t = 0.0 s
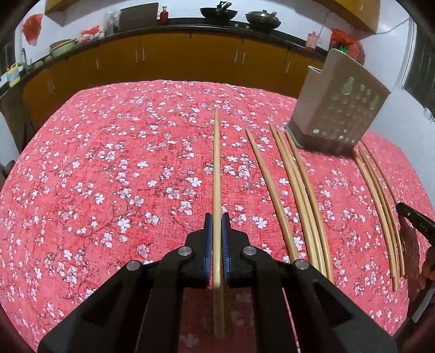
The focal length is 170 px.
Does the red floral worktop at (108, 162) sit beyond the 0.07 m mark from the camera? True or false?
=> true
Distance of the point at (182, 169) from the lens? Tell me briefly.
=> Its depth is about 0.159 m.
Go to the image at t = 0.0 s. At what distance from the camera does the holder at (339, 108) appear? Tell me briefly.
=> The holder at (339, 108) sits about 0.155 m away.
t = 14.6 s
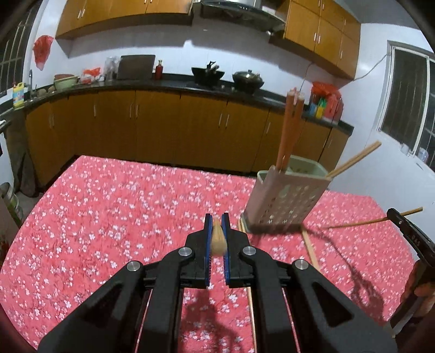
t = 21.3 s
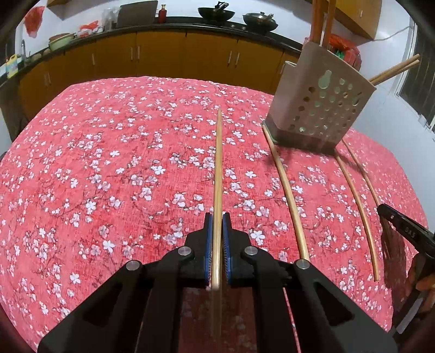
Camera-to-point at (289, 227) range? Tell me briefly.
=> 0.137 m from the camera.
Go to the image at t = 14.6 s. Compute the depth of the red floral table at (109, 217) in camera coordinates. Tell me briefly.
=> It's about 0.255 m away.
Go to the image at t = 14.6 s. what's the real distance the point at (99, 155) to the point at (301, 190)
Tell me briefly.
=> Roughly 1.699 m.
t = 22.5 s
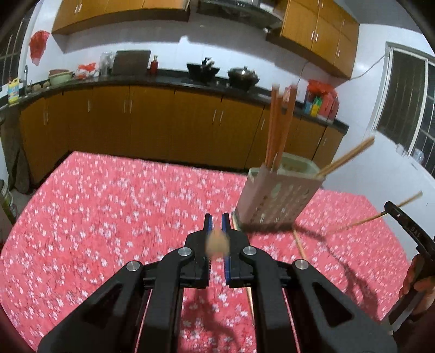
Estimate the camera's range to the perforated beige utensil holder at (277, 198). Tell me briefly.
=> 0.262 m from the camera.
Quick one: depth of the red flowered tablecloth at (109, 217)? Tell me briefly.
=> Close to 0.249 m.
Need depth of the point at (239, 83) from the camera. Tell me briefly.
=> About 1.393 m from the camera.
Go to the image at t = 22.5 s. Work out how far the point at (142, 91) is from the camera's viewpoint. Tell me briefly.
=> Around 1.099 m.
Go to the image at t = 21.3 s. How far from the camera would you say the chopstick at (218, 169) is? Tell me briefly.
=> The chopstick at (218, 169) sits about 0.159 m away.
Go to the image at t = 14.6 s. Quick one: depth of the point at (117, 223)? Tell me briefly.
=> I'd estimate 0.251 m.
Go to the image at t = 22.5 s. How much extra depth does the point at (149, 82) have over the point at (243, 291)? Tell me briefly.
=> The point at (149, 82) sits 0.873 m further back.
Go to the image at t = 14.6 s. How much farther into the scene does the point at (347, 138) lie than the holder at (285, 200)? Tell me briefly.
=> 1.283 m, approximately.
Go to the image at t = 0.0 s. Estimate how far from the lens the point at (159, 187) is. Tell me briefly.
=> Looks like 0.143 m.
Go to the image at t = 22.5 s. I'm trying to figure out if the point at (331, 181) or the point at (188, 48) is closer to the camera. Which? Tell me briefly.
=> That's the point at (188, 48).
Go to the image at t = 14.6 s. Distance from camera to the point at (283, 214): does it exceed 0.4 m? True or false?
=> false
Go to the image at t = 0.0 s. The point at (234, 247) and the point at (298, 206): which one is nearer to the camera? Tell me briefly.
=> Closer: the point at (234, 247)
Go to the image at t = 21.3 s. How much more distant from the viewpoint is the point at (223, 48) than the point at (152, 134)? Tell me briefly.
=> The point at (223, 48) is 0.789 m farther back.
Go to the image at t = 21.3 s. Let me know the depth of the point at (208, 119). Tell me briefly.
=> 0.221 m.
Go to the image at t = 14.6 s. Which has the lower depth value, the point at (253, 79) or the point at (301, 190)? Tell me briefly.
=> The point at (301, 190), by the look of it.
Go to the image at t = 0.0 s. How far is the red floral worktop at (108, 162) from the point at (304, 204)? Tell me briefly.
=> The distance is about 0.207 m.
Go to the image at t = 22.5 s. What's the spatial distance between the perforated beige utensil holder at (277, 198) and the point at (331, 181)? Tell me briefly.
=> My estimate is 2.027 m.
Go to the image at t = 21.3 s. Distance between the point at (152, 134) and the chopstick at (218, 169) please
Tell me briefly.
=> Around 0.090 m, point to point.
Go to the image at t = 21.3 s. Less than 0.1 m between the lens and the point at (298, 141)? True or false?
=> false
